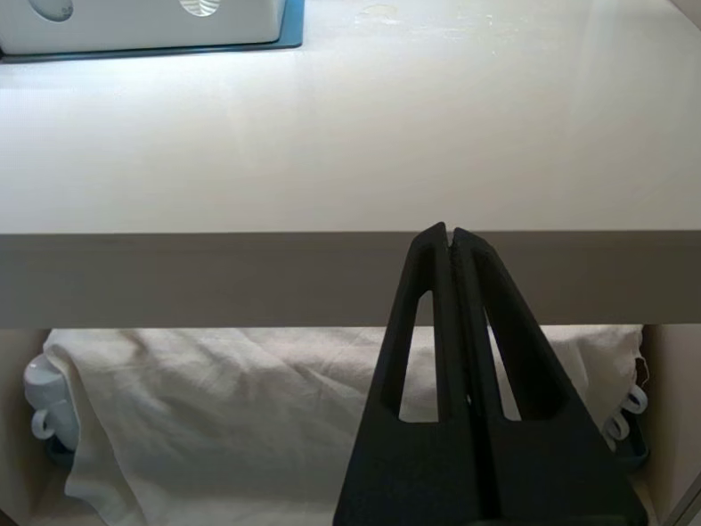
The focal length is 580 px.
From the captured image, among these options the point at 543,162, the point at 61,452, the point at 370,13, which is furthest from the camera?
the point at 61,452

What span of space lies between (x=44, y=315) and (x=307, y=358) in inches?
12.72

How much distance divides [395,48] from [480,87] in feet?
0.390

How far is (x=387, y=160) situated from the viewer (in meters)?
0.437

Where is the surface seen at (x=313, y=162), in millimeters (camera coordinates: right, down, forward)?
(-27, -75, 441)

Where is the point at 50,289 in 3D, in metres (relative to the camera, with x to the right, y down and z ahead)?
(-0.213, 0.019, 0.432)

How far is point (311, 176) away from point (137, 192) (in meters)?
0.123

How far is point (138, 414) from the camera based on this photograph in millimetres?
734

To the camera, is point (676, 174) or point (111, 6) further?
point (111, 6)

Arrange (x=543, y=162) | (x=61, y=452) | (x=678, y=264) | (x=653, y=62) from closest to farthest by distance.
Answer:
(x=678, y=264), (x=543, y=162), (x=653, y=62), (x=61, y=452)

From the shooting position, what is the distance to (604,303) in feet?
1.341

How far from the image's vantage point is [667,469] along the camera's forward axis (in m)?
0.674

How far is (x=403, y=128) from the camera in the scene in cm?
47.0

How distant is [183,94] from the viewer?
536mm

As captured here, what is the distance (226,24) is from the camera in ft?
1.943

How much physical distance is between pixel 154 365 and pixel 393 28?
0.484 metres

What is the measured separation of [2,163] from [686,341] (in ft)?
2.231

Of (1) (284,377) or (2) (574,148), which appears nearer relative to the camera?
(2) (574,148)

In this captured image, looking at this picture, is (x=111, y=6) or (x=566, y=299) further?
(x=111, y=6)

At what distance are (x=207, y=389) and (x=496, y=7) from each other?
571 millimetres

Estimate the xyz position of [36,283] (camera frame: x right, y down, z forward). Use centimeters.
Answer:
(-22.1, 1.4, 42.8)

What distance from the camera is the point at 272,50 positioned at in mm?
603

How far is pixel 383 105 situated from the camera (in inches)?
19.70
